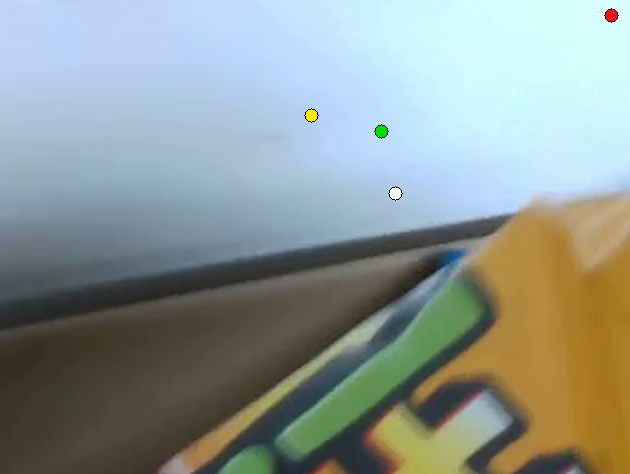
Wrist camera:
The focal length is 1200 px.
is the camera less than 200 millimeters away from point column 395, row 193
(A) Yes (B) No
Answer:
(B)
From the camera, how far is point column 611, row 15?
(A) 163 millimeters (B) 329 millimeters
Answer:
(B)
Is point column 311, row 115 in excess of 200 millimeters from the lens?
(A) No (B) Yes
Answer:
(B)
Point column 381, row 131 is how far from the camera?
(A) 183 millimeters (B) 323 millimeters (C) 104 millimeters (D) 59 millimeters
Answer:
(B)
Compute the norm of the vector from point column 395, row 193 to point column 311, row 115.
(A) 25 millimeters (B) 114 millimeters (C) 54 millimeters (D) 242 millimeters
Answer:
(C)
